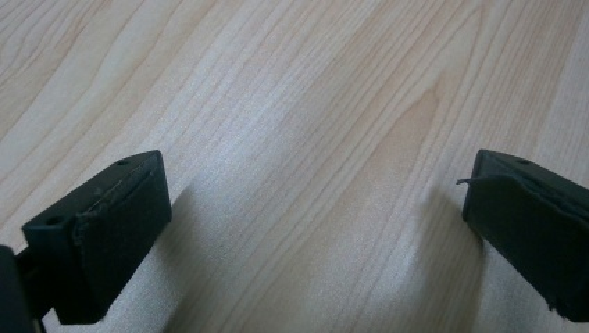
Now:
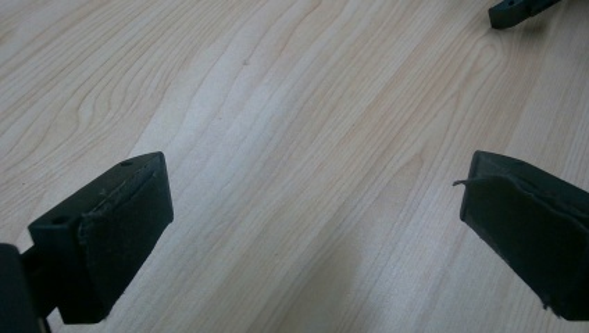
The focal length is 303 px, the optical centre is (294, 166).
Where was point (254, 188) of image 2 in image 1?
[192, 152]
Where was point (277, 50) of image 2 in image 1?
out of view
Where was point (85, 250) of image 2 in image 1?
on the gripper
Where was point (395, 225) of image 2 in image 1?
[403, 191]
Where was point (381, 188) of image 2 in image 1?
[379, 139]
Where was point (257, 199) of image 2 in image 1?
[196, 167]
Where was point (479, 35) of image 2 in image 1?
out of view
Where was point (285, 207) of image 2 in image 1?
[236, 176]
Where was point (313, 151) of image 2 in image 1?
[277, 97]
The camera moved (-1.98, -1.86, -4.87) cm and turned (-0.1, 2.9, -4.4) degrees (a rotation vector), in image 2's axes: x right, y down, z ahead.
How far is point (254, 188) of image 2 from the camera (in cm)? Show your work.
Match in image 1: (192, 152)
Lens distortion: small
Corrected for the turn = (192, 152) rotated by (0.1, -2.9, 4.4) degrees = (176, 143)
Disparity in x = 176 − 254 = -78 px
Pixels from centre = 176 − 294 = -118 px
Depth = (focal length × move right − pixels from centre × move ahead) ÷ disparity = (303 × (-1.98) − (-118) × (-4.87)) ÷ (-78) = (-599.94 − 574.66) ÷ (-78) = -1174.6 ÷ (-78) = 15.1 cm
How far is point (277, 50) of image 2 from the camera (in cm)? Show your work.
Match in image 1: out of view, so can't triangulate
Depth by eye ≈ 18.6 cm
